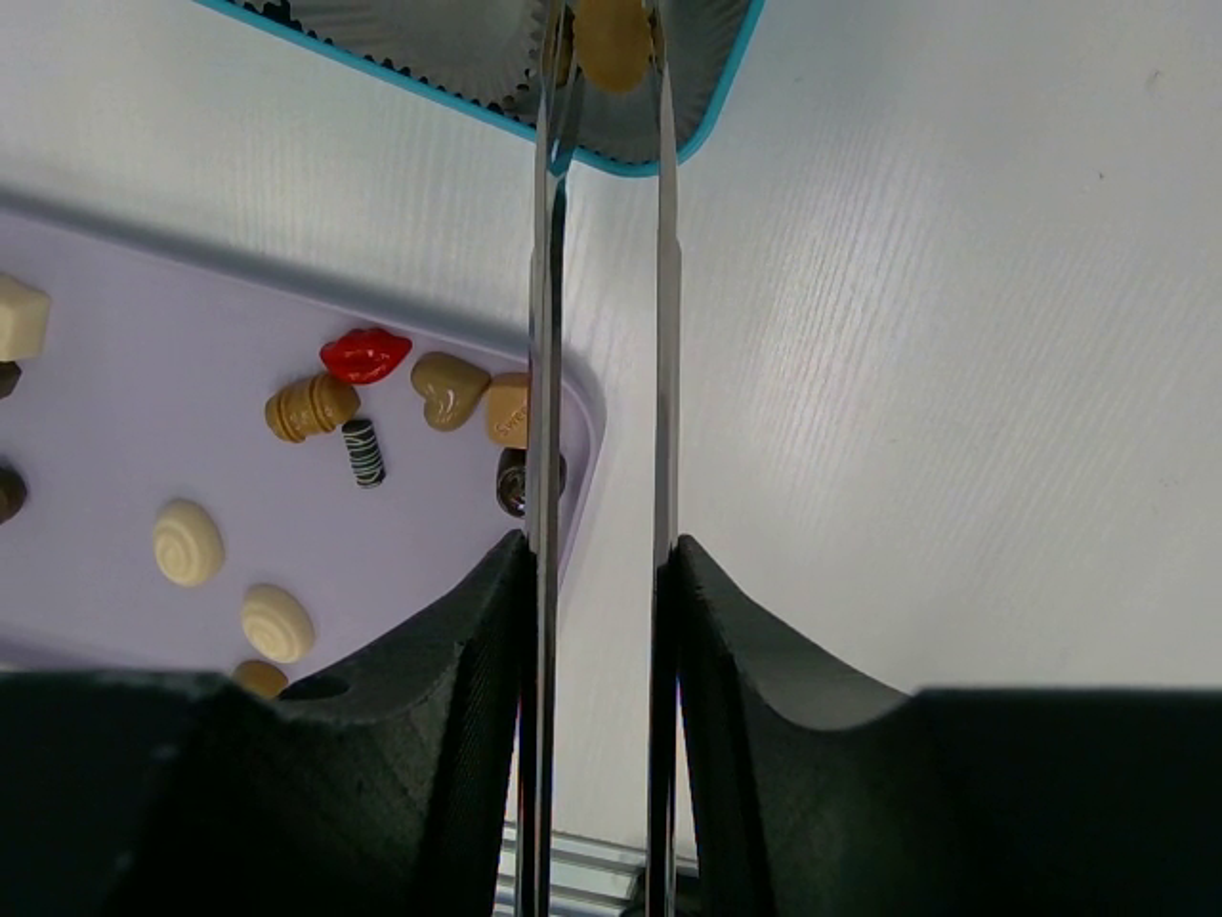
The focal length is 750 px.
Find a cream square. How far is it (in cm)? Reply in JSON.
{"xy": [23, 306], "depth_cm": 26.6}
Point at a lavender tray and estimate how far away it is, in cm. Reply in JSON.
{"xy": [134, 415], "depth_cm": 29.4}
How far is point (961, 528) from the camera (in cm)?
29.7
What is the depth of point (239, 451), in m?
0.298
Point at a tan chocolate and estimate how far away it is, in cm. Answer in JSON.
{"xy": [319, 402], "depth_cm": 27.1}
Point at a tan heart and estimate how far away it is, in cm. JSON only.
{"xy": [451, 386], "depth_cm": 27.0}
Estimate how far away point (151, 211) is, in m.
0.259
